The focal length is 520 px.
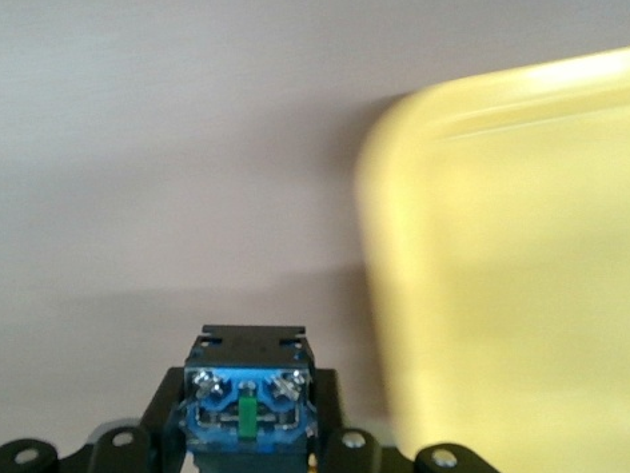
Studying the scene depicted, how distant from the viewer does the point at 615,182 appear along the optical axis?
0.752 feet

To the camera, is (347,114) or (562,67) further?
(347,114)

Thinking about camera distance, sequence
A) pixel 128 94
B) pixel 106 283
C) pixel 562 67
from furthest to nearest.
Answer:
pixel 106 283 > pixel 128 94 > pixel 562 67

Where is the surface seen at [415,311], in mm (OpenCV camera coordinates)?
(44, 33, 229)

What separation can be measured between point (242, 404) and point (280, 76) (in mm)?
136

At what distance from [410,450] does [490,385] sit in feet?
0.166

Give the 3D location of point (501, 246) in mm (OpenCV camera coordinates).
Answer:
(83, 4, 235)

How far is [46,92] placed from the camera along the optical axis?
21.2 cm

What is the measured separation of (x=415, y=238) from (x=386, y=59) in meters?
0.077

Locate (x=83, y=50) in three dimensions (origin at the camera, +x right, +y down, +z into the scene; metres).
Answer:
(-0.098, -0.078, 0.208)

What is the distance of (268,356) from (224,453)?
27 millimetres

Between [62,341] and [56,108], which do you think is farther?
[62,341]

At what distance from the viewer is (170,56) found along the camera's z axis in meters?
0.210

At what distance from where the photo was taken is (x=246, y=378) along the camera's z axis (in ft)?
0.443

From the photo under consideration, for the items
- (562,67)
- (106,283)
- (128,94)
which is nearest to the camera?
(562,67)

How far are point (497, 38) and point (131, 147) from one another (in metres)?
0.161

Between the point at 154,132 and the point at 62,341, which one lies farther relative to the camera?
the point at 62,341

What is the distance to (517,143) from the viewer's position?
8.77 inches

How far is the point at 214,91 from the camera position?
214mm

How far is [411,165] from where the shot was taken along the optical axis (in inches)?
8.57

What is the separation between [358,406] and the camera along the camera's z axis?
0.254 metres

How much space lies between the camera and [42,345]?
0.795ft

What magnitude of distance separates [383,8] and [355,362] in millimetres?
158
